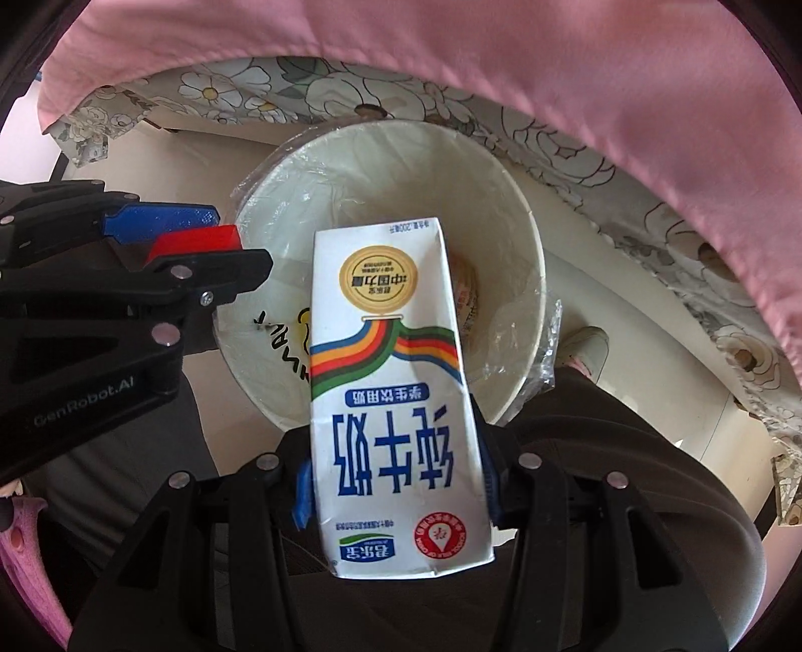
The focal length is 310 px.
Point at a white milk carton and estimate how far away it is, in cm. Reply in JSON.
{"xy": [391, 391], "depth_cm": 9.1}
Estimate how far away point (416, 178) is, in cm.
26.9
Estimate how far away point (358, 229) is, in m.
0.112
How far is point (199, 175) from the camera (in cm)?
58.0
